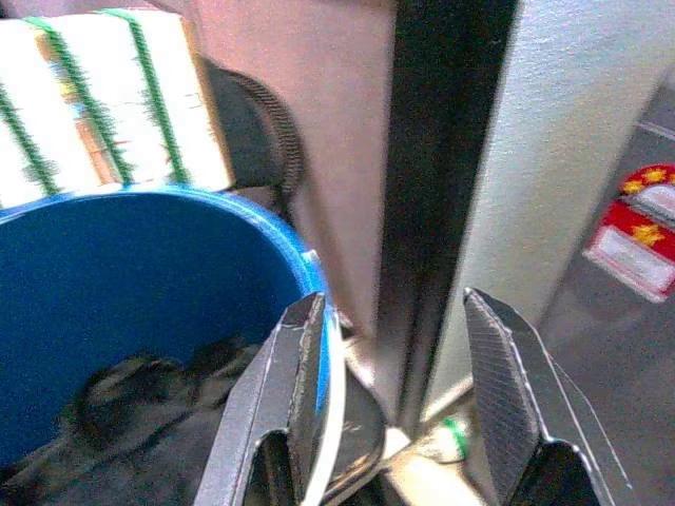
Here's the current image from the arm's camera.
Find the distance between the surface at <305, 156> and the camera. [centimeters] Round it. About 86 cm.
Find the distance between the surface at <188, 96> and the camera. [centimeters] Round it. About 41 cm.
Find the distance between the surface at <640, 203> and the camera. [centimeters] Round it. About 35 cm.
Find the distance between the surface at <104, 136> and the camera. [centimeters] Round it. About 38 cm.
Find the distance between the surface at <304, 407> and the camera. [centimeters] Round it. About 8 cm.
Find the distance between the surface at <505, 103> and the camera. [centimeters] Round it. About 42 cm.
